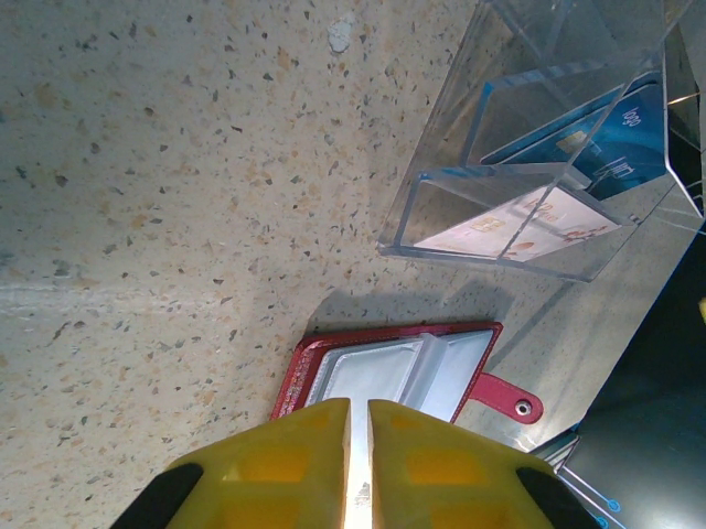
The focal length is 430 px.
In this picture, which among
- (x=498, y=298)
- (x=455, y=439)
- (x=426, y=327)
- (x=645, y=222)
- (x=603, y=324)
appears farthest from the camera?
(x=603, y=324)

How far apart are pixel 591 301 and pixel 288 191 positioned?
356mm

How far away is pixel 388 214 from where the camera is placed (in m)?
0.160

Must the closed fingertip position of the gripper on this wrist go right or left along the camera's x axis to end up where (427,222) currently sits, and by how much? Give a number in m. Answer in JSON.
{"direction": "right", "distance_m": 0.029}

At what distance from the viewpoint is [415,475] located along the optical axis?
68 mm

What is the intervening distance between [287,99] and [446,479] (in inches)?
3.79

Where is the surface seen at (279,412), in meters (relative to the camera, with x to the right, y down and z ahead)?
(-0.028, 0.056, 0.161)

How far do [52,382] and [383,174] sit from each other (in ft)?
0.374

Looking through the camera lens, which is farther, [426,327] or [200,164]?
[426,327]

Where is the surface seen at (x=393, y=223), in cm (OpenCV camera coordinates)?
(1.5, -1.6, 16.4)

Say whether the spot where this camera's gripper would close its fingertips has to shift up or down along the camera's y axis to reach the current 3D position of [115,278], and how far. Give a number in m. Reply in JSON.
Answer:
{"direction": "up", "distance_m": 0.031}

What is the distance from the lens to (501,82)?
0.159 metres

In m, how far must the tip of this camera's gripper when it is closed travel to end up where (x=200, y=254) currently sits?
0.062

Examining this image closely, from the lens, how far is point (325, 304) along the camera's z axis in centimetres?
16.0

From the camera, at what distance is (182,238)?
0.113m

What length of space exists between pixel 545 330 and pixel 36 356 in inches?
13.05

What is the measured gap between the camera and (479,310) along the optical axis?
0.810 ft

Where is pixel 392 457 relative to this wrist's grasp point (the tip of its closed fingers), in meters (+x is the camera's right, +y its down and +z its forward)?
(0.005, -0.005, -0.028)

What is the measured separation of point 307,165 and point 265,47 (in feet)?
0.112

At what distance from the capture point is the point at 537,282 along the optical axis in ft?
0.933

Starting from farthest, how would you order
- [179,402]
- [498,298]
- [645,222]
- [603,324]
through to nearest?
[603,324], [645,222], [498,298], [179,402]

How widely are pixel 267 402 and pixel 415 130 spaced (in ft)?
0.376

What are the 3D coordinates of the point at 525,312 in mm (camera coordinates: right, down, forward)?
(119, 34, 296)

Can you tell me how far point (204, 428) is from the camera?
14.9 centimetres

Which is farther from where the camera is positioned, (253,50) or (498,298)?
(498,298)

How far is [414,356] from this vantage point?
0.205 m
